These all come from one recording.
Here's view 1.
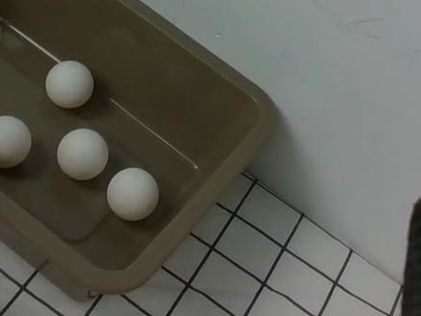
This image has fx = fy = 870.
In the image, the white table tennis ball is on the left.
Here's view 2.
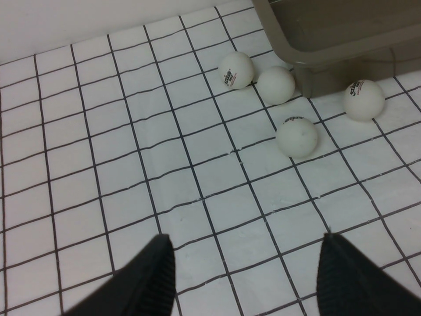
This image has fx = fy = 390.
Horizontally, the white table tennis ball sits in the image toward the right.
